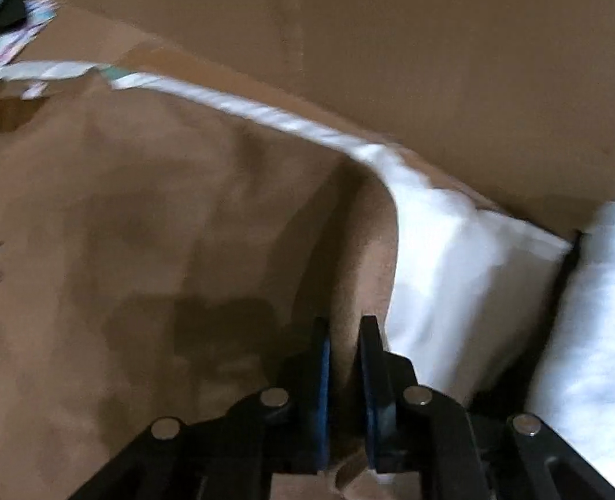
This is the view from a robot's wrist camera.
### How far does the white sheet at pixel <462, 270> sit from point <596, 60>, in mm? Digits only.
134

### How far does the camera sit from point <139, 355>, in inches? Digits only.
6.6

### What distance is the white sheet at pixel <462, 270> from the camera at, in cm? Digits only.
19.0

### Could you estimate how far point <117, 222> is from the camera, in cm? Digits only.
19.7

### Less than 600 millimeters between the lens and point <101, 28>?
yes

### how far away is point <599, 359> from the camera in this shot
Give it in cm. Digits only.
9.8

